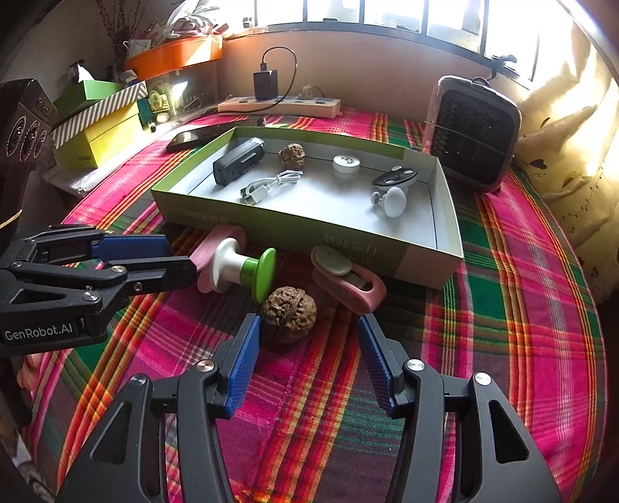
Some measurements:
Query: The camera defines the axes x right, y down, z forward. What's the position of the walnut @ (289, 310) relative to it in inches?
Result: (-0.4, 1.0, 4.6)
Query: Determine the vector, in inches, from the camera's origin to the pink clip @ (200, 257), with components along x right, y down, z forward.
Result: (-2.5, 0.0, 5.3)
Query: Give the 3D coordinates of the small heater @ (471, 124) relative to the camera origin, in inches, with the axis convention x right, y down, z forward.
Result: (7.2, -5.9, 7.3)
